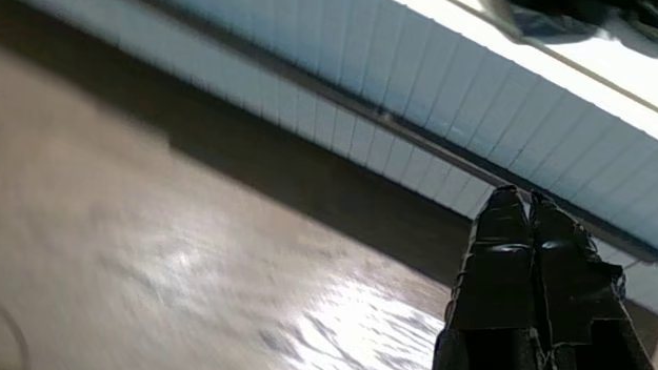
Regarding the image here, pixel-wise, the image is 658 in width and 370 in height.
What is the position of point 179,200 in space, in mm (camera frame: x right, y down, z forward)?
(-180, 22, 892)

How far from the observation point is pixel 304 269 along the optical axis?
2.816 ft

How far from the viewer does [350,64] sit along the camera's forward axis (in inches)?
23.18

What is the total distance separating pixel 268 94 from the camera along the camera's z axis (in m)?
0.69

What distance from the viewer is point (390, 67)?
22.27 inches

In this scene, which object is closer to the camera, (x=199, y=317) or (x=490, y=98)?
(x=490, y=98)

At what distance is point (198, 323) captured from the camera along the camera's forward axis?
83.0 centimetres

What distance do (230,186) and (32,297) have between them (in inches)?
10.09

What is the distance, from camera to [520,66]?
0.48 m

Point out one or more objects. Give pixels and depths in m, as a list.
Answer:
- handle bar (354, 100): 0.623 m

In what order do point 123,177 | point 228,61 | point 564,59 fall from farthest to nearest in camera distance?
point 123,177 → point 228,61 → point 564,59

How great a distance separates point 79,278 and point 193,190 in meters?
0.17

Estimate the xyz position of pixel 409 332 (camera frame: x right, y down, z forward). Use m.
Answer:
(0.099, 0.184, 0.826)

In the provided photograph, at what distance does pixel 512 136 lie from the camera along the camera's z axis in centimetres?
56.2

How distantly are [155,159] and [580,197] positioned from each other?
21.61 inches

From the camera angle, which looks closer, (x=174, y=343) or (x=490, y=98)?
(x=490, y=98)

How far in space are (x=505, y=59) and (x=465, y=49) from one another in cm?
3.1

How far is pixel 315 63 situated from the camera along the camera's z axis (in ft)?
2.02
